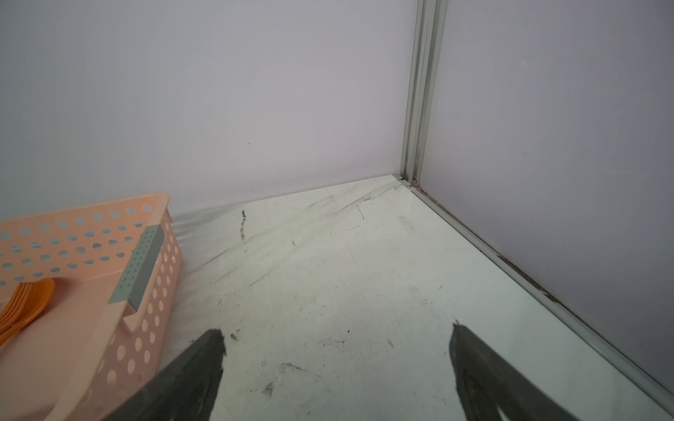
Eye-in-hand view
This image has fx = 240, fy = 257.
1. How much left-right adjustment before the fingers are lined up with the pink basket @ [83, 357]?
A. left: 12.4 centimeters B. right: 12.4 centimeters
A.
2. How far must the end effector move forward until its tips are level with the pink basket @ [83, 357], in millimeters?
13 millimeters.
